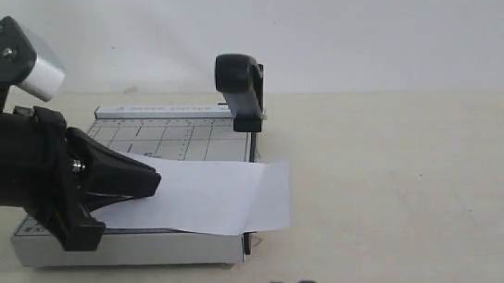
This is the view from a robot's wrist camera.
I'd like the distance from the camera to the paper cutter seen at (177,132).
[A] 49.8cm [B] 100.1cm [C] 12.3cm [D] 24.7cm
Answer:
[A] 49.8cm
